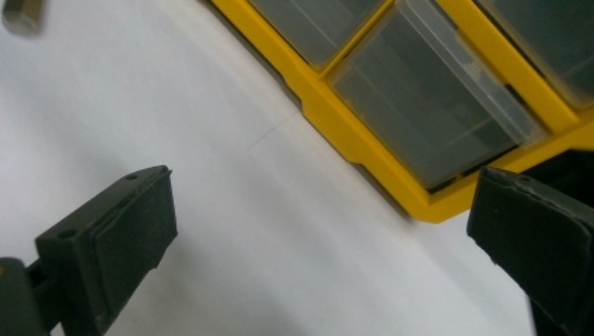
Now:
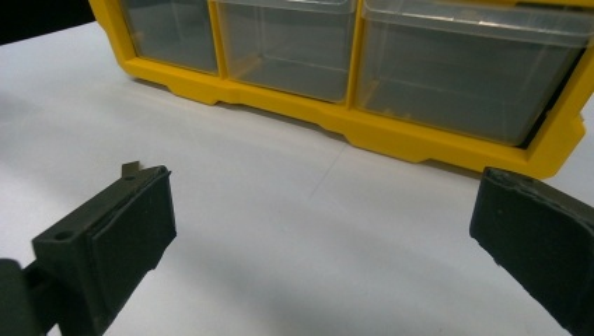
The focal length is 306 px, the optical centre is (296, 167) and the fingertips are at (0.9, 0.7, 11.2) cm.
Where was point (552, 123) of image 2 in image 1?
[464, 188]
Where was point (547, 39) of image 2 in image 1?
[494, 113]
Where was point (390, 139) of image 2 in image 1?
[340, 129]
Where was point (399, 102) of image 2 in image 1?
[360, 99]
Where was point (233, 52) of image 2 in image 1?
out of view
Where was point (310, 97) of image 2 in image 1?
[290, 44]
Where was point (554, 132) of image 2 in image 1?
[459, 195]
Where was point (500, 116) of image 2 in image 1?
[423, 157]
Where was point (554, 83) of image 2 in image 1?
[481, 158]
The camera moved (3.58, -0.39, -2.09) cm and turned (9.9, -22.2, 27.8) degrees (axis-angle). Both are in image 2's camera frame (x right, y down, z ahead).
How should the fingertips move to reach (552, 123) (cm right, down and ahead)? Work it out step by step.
In image 1: (464, 188)
Lens distortion: small
Without the rotation = (464, 188) rotated by (-9.9, 22.2, -27.8) degrees = (669, 109)
Disparity in x = 669 - 552 = 117 px
Pixels from centre = 669 - 296 = 373 px
Depth = (focal length * move right - pixels from centre * move ahead) / disparity = (306 * 3.58 - 373 * (-2.09)) / 117 = (1095.48 - (-779.57)) / 117 = 1875.05 / 117 = 16.0 cm
Right of the camera: about 13.6 cm
Down from the camera: about -2.3 cm
From the fingertips = (right, down, depth) - fingertips = (13.6, -2.3, 16.0) - (0.9, 0.7, 11.2) = (12.7, -3.0, 4.8) cm
Would closing now pinch that exact spot? no
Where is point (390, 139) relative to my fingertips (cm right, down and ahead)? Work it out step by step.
In image 1: (340, 129)
Lens distortion: small
Without the rotation = (340, 129) rotated by (-9.9, 22.2, -27.8) degrees = (455, 130)
Disparity in x = 455 - 390 = 65 px
Pixels from centre = 455 - 296 = 159 px
Depth = (focal length * move right - pixels from centre * move ahead) / disparity = (306 * 3.58 - 159 * (-2.09)) / 65 = (1095.48 - (-332.31)) / 65 = 1427.79 / 65 = 22.0 cm
Right of the camera = (x - centre x) * depth / focal length = (390 - 296) * 22.0 / 306 = 6.8 cm
Down from the camera = (y - centre y) * depth / focal length = (139 - 167) * 22.0 / 306 = -2.0 cm
From the fingertips = (right, down, depth) - fingertips = (6.8, -2.0, 22.0) - (0.9, 0.7, 11.2) = (5.9, -2.7, 10.8) cm
Would closing now pinch that exact spot? no
